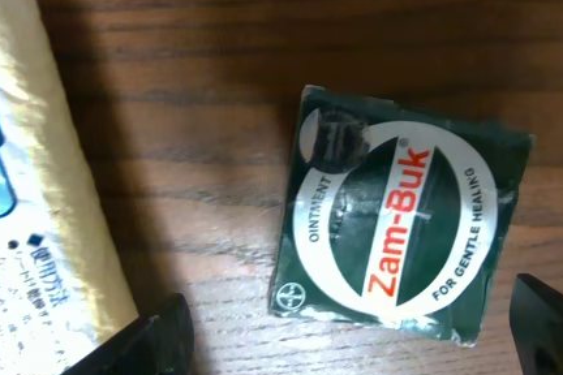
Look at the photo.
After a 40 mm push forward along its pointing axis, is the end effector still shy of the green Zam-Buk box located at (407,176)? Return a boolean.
False

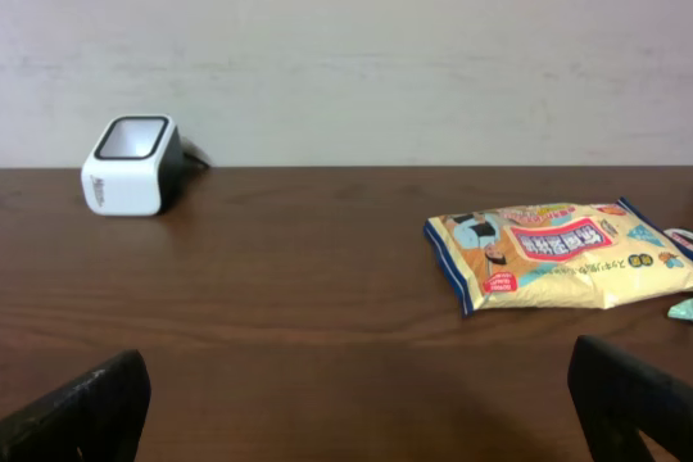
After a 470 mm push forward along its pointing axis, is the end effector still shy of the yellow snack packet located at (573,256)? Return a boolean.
False

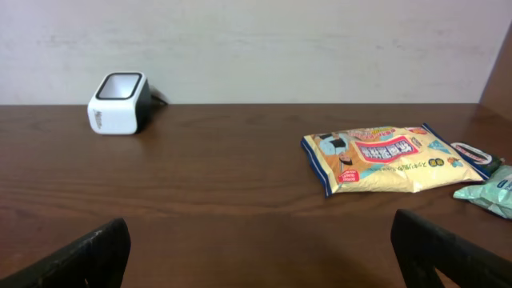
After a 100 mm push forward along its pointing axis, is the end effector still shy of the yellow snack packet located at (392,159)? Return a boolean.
True

